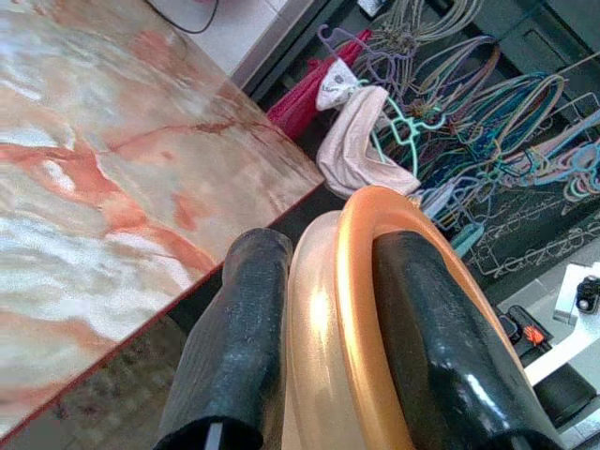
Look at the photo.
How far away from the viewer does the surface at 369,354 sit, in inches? About 2.8 in.
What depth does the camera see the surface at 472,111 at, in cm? About 78.1 cm.
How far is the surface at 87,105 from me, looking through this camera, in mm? About 294 mm.
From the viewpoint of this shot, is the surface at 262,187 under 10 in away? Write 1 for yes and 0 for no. 0
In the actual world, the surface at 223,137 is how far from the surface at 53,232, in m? About 0.300 m.
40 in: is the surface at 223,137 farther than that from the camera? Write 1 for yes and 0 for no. 0
